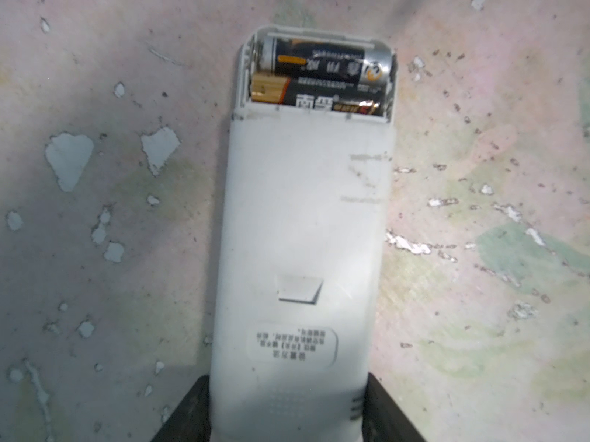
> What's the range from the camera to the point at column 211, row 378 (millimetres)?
About 79mm.
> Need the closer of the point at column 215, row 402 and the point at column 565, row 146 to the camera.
Closer: the point at column 215, row 402
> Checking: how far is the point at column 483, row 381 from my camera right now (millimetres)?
Approximately 96mm.
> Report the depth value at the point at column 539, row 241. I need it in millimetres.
Maybe 99mm.
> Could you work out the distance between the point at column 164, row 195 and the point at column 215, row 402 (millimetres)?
They're about 72mm apart.
